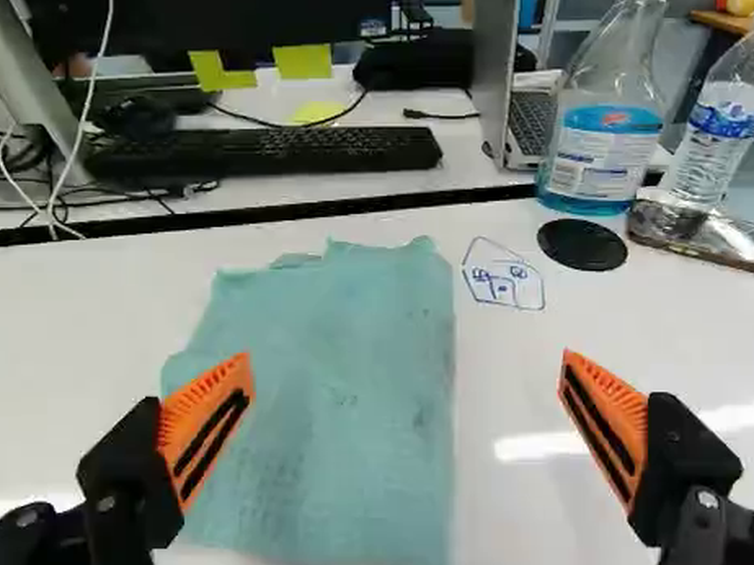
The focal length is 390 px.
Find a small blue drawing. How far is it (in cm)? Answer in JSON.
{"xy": [503, 275], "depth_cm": 37.8}
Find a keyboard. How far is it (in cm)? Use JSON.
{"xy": [263, 151], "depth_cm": 50.5}
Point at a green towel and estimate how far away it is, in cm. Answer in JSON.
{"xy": [338, 399], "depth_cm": 26.5}
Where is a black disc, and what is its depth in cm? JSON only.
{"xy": [583, 244], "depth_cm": 40.9}
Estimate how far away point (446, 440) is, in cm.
24.9
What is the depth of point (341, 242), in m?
0.41
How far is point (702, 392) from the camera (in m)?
0.28
